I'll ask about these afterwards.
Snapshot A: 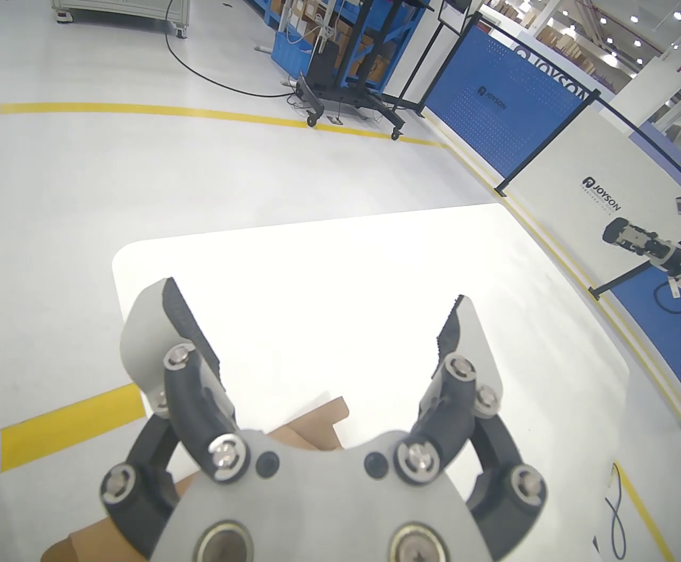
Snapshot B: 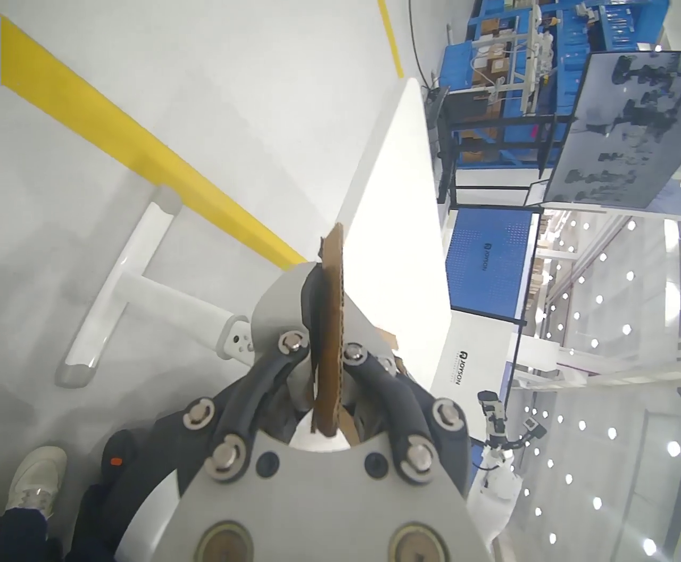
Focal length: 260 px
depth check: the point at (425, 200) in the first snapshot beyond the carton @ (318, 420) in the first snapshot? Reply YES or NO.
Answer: YES
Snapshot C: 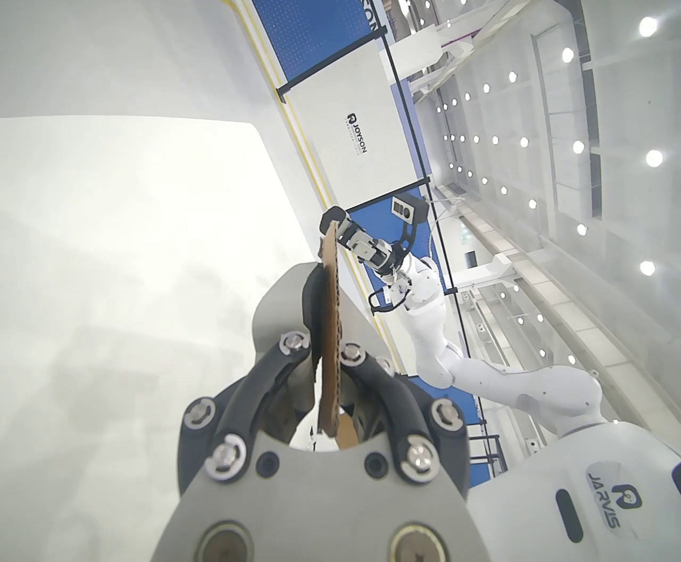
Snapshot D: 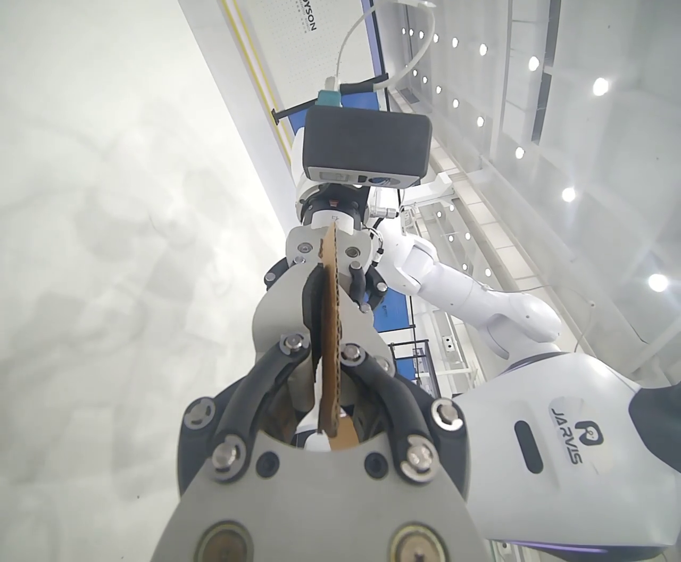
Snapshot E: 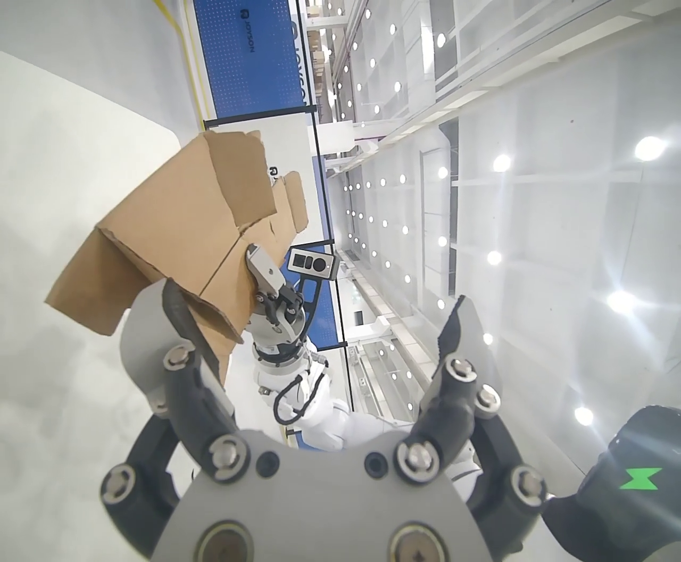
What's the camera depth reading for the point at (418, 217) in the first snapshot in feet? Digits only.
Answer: 1.8
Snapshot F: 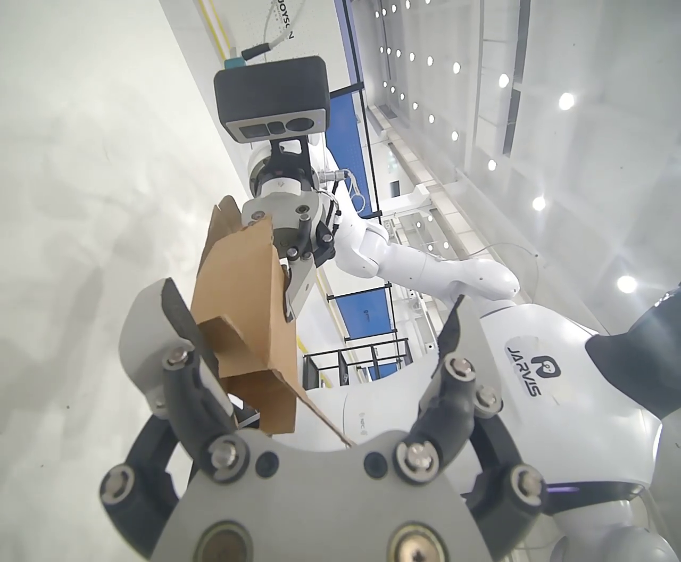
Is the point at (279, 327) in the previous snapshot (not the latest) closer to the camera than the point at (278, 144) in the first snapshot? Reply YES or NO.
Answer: YES
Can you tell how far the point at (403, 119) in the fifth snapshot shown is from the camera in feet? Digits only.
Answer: 15.9
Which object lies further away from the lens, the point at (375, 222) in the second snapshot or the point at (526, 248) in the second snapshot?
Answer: point at (526, 248) in the second snapshot
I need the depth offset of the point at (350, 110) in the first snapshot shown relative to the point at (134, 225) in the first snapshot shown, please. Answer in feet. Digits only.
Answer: 5.0
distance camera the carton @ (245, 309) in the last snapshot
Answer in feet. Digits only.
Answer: 0.5
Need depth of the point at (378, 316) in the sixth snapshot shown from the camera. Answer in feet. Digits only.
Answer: 13.6
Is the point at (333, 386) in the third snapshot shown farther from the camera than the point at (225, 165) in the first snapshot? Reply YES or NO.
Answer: NO
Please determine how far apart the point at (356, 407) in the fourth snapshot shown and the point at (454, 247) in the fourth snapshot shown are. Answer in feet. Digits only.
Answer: 22.7
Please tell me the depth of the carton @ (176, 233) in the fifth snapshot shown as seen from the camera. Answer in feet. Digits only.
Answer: 0.5
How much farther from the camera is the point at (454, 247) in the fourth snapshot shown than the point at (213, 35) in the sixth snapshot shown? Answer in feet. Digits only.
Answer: 13.3
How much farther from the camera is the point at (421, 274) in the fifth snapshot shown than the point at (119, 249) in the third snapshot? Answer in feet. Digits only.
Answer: 18.8
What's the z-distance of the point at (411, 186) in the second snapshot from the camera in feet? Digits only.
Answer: 0.9
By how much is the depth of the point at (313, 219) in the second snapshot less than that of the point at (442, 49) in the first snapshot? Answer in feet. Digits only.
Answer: 5.1
